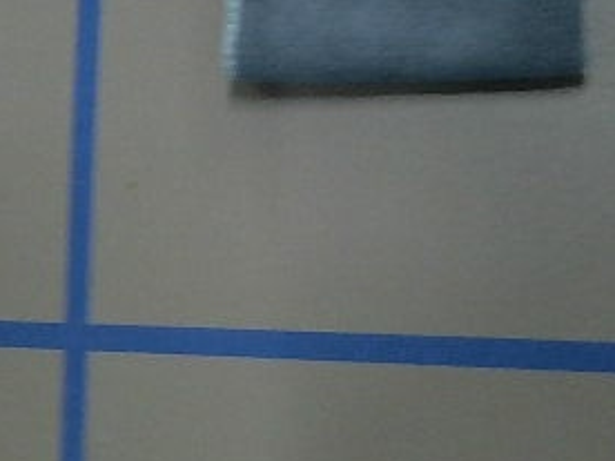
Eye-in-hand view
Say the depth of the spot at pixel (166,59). 15 inches
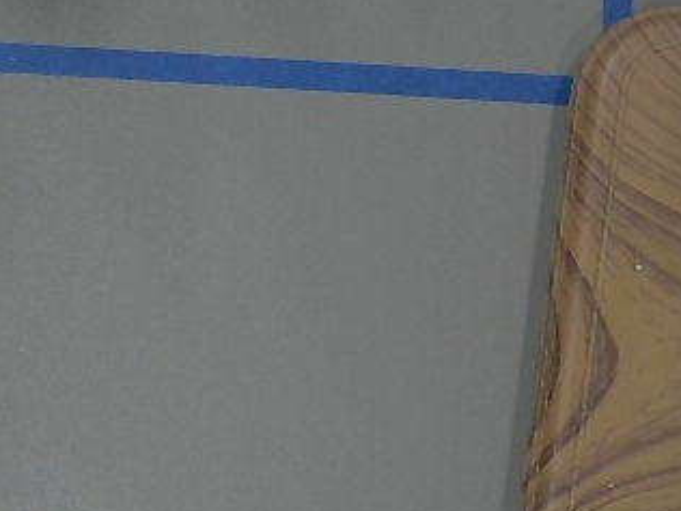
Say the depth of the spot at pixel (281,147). 13 inches
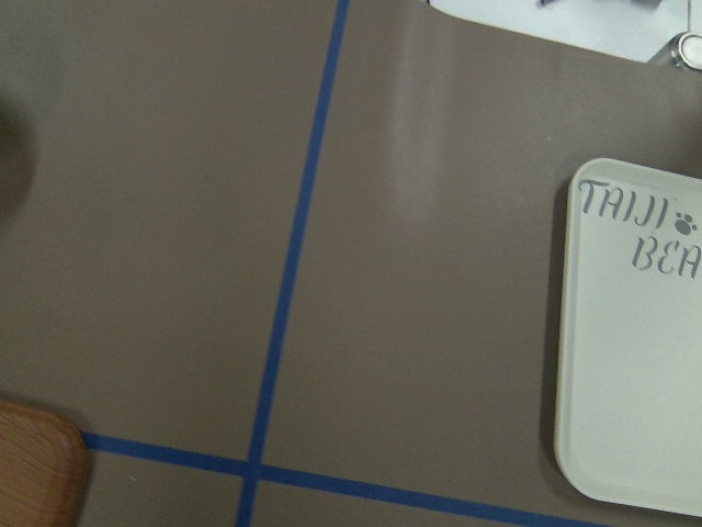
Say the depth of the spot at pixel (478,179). 17 inches
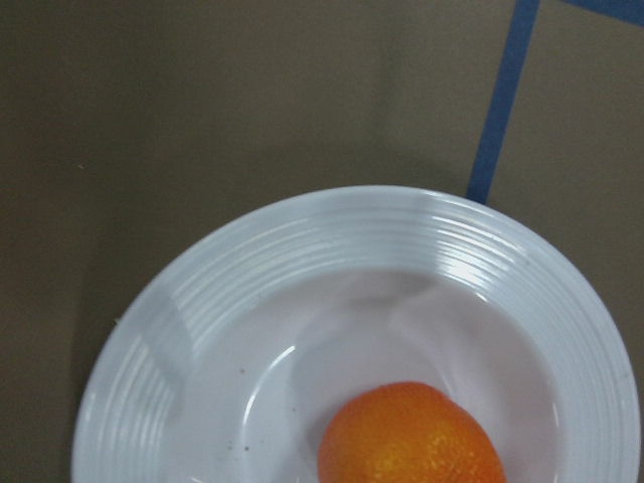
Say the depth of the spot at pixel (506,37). 8 inches
